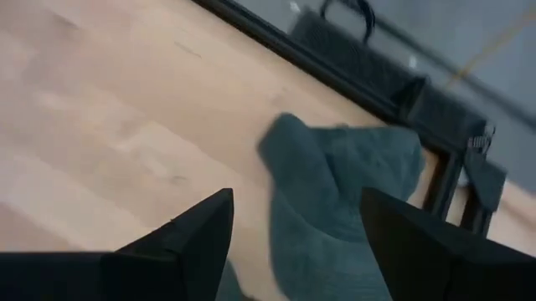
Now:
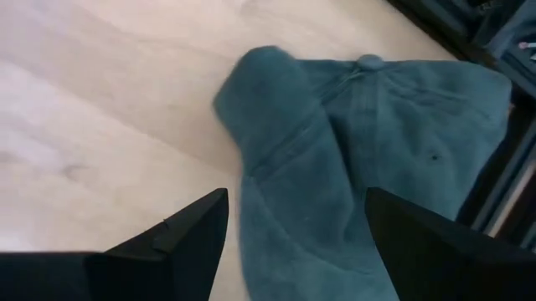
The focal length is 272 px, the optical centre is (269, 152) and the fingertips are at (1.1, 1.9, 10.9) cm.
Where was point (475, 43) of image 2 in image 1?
[399, 119]
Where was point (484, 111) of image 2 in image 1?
[404, 147]
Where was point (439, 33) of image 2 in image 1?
[379, 115]
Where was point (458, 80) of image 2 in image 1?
[390, 134]
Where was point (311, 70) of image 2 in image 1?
[311, 130]
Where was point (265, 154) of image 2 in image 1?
[287, 174]
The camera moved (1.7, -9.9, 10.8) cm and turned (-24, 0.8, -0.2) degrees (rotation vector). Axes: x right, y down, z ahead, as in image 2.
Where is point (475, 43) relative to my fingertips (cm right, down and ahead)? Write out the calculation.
Match in image 1: (399, 119)
Lens distortion: small
Corrected for the turn = (399, 119) rotated by (24, -0.8, 0.2) degrees = (414, -10)
Shift in x = 414 - 475 = -61 px
Pixels from centre = 414 - 269 = 145 px
Depth = (focal length × move right - pixels from centre × move ahead) / shift = (272 × 1.7 - 145 × 10.8) / (-61) = (462.4 - 1566) / (-61) = -1103.6 / (-61) = 18.1 cm
Right of the camera ≈ 13.9 cm
Down from the camera ≈ -7.4 cm
Offset = (right, down, depth) - fingertips = (13.9, -7.4, 18.1) - (1.1, 1.9, 10.9) = (12.8, -9.3, 7.2) cm
If I closed now, would that point be between the fingertips? no
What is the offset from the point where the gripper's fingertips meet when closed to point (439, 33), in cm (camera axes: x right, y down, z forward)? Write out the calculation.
Match in image 1: (379, 115)
Lens distortion: small
Corrected for the turn = (379, 115) rotated by (24, -0.8, 0.2) degrees = (393, -15)
Shift in y = -15 - 33 = -48 px
Pixels from centre = -15 - 152 = -167 px
Depth = (focal length × move down - pixels from centre × move ahead) / shift = (272 × (-9.9) - (-167) × 10.8) / (-48) = (-2692.8 - (-1803.6)) / (-48) = -889.2 / (-48) = 18.5 cm
Right of the camera ≈ 11.7 cm
Down from the camera ≈ -8.2 cm
Offset = (right, down, depth) - fingertips = (11.7, -8.2, 18.5) - (1.1, 1.9, 10.9) = (10.6, -10.1, 7.6) cm
If I closed now, would that point be between the fingertips? no
